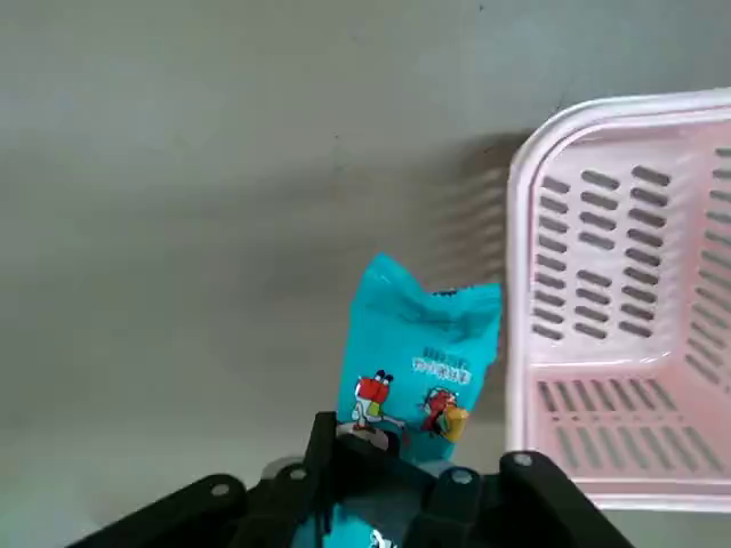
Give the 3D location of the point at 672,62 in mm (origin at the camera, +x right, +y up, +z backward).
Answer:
(241, 169, -347)

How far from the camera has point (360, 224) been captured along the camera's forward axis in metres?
0.42

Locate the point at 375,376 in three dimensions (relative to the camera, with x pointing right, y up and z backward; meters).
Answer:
(0.003, -0.031, -0.139)

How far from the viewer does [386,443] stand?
13.7 centimetres

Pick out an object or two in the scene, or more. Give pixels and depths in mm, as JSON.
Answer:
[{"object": "small teal snack packet", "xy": [420, 353], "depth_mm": 137}]

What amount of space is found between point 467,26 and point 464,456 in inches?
17.00

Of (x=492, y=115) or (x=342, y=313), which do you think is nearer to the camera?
(x=492, y=115)

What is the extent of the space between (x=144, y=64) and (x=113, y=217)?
154 mm

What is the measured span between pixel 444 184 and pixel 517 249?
0.16 m

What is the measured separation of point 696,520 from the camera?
48.8cm

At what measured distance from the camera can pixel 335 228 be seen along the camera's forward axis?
0.43 metres

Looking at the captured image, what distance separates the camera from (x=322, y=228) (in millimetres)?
429

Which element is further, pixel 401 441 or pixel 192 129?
pixel 192 129

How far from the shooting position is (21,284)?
493 millimetres

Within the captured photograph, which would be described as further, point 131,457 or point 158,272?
point 131,457

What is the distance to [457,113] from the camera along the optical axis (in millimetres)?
379

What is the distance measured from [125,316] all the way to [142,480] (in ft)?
0.78

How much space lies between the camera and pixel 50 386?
53.9 centimetres
